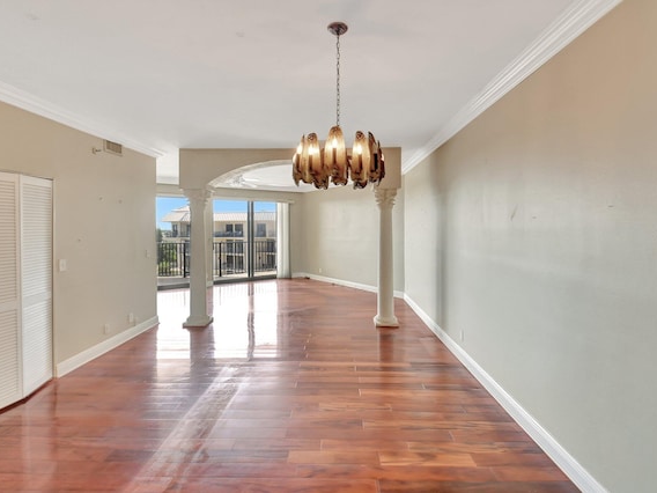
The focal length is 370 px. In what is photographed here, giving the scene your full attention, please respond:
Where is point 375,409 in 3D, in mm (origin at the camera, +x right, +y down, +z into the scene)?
(385, 1326, 3010)

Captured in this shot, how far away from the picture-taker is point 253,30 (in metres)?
2.26

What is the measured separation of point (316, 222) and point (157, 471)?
336 inches

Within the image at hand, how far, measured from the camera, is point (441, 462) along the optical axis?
232 cm

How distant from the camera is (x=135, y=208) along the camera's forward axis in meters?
5.12

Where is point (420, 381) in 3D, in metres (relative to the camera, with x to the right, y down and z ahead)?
(0.89, 1.30, 3.55)

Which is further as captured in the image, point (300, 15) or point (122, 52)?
point (122, 52)

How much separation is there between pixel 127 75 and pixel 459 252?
11.7ft

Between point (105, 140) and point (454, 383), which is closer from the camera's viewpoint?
point (454, 383)

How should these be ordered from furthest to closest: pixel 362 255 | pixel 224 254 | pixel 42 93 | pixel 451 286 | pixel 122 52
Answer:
1. pixel 224 254
2. pixel 362 255
3. pixel 451 286
4. pixel 42 93
5. pixel 122 52

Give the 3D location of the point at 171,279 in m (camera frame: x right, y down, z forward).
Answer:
(-4.10, 0.87, 9.83)

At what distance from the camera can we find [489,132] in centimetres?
325

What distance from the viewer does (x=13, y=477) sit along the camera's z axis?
2.27m

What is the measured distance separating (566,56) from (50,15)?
9.81 ft

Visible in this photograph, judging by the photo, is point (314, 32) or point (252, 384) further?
point (252, 384)

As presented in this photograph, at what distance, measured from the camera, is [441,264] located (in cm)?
487

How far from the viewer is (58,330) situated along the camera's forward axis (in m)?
3.81

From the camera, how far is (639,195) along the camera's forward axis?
164cm

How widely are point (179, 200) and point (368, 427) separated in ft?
26.2

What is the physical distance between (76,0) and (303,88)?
5.30ft

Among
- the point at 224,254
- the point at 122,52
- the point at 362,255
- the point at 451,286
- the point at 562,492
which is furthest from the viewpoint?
the point at 224,254

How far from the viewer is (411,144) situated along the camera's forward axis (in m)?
5.10

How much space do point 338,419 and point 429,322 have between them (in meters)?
2.99
